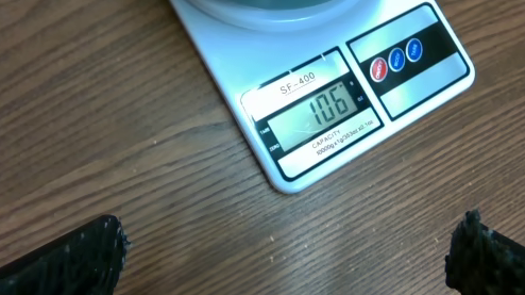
Operator: Give the horizontal offset in the image from the fingertips to the scale at (318, 112). I need it in m. Reply in plain English.
Robot: Just about 0.015m to the right.
Operator: if the hand moves 0.2m straight ahead, does it still fall short of the scale at (318, 112)
Robot: Nope
